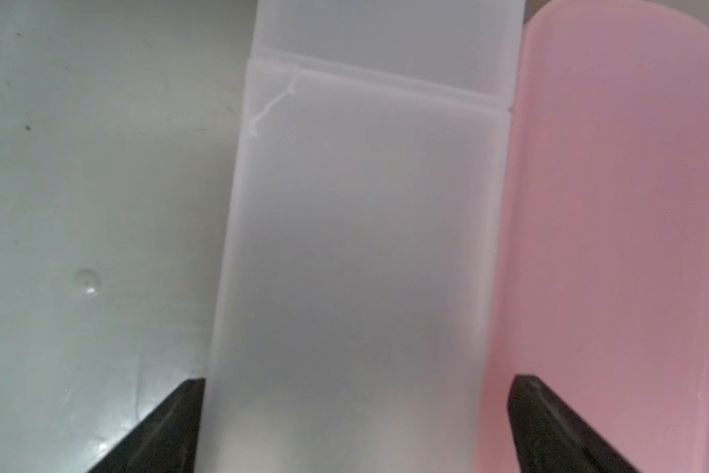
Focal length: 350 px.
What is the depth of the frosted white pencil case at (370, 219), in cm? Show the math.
Actual size: about 8.3 cm
Edge pixels: (230, 201), (496, 236)
Size in pixels = sqrt((496 - 230)^2 + (236 - 201)^2) = 268 px
Depth = focal length * actual size / size in pixels = 350 * 8.3 / 268 = 10.8 cm
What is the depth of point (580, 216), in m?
0.117
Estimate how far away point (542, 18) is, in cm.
11.3
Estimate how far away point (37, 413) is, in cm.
9.5
